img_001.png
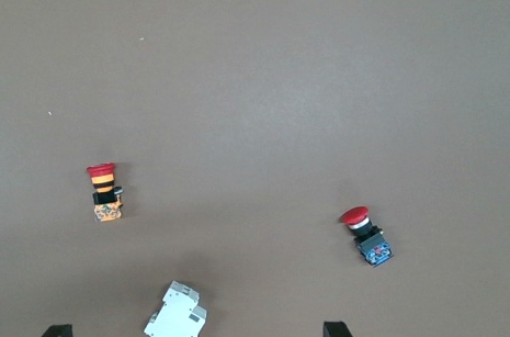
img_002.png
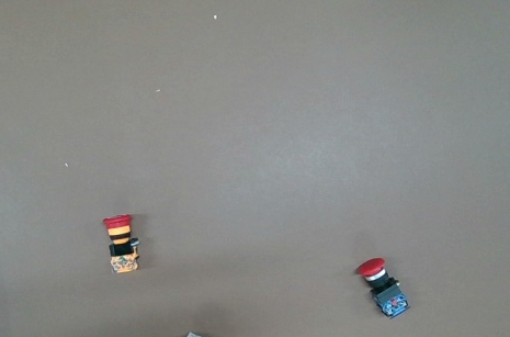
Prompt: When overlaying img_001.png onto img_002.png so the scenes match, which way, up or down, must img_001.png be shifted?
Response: Down.

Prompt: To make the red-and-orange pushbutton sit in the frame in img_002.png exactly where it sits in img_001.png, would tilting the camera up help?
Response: No.

